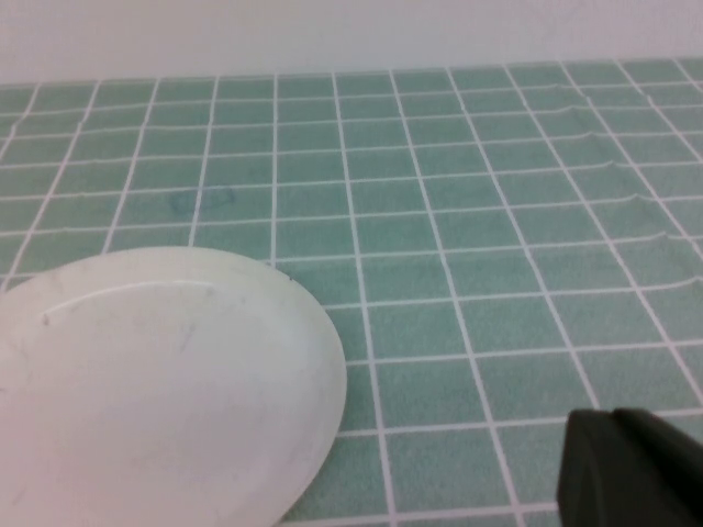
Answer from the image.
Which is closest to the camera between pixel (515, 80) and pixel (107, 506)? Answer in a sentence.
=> Between pixel (515, 80) and pixel (107, 506), the lens is nearest to pixel (107, 506).
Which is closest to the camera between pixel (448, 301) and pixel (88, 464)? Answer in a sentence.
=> Between pixel (448, 301) and pixel (88, 464), the lens is nearest to pixel (88, 464).
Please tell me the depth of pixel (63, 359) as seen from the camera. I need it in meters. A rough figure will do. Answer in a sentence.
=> Pixel (63, 359) lies at roughly 0.32 m from the camera.
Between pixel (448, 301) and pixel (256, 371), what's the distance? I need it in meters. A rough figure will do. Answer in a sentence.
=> A straight line from pixel (448, 301) to pixel (256, 371) would be 0.11 m long.
